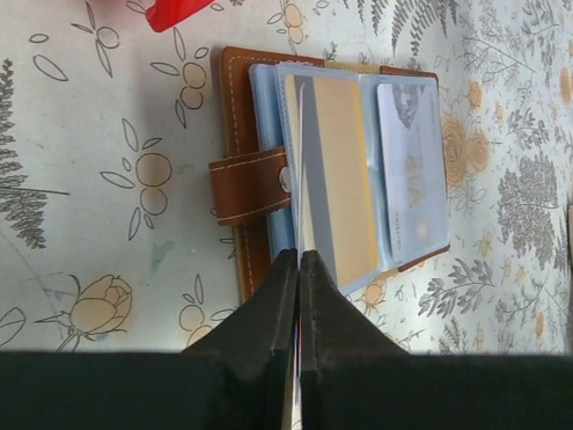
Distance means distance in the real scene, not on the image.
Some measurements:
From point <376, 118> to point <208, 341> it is 17.1 cm.
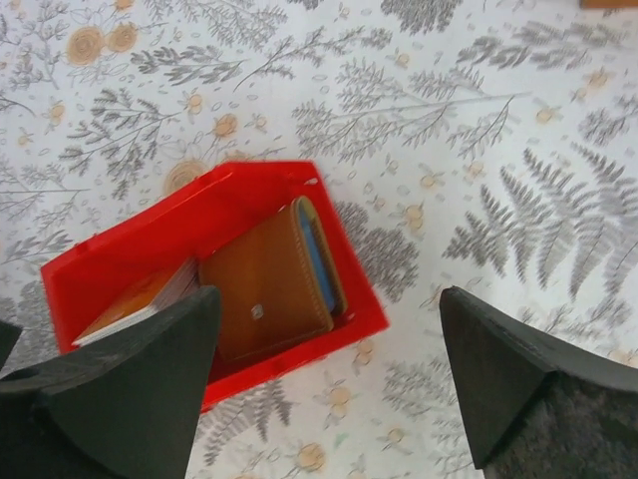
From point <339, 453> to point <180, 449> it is 19.1 cm.
